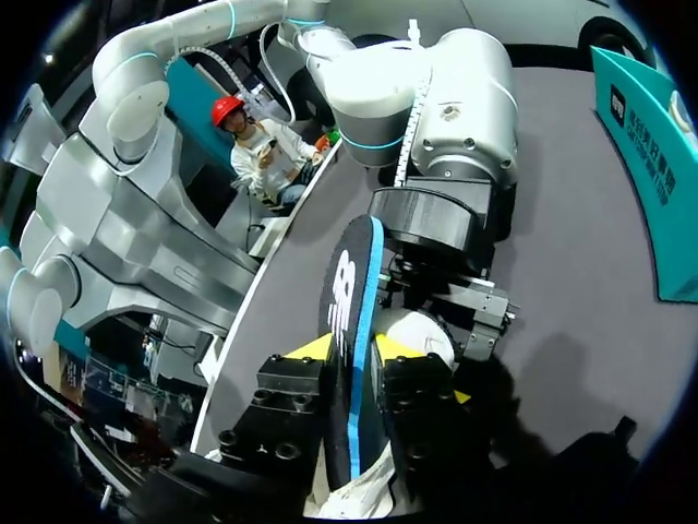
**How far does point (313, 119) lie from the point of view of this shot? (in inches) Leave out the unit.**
115.8

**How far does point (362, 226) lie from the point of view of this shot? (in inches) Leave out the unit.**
4.8

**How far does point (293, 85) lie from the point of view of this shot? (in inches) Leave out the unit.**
94.3

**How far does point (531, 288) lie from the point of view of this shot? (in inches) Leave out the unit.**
6.8

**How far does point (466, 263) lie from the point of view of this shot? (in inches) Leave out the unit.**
4.8

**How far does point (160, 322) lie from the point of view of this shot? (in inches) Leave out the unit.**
33.4

